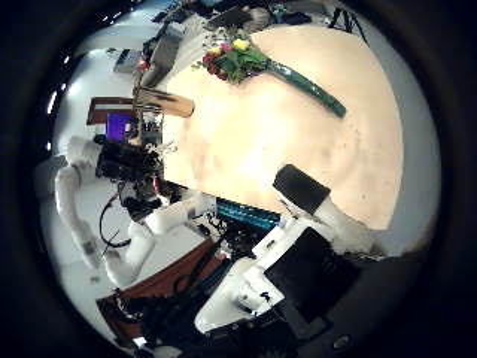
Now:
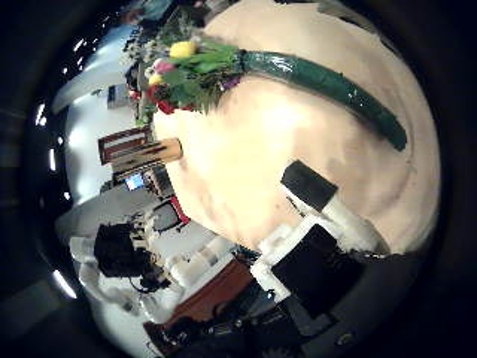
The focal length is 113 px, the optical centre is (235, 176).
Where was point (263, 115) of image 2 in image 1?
[267, 93]
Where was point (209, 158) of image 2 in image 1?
[219, 116]
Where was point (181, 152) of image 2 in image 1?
[191, 112]
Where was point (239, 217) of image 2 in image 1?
[230, 163]
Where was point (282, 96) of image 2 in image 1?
[280, 86]
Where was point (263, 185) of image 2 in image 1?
[257, 134]
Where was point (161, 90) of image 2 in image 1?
[215, 58]
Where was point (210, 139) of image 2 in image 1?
[226, 102]
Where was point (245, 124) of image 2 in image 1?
[255, 96]
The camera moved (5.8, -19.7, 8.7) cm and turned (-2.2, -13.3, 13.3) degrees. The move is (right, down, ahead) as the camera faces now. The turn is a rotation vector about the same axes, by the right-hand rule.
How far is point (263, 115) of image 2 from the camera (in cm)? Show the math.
Same point in image 1: (267, 93)
Lens distortion: too large to triangulate
Depth ≈ 19.1 cm
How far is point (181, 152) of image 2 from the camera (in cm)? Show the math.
Same point in image 1: (191, 112)
Lens distortion: too large to triangulate
Depth ≈ 44.5 cm
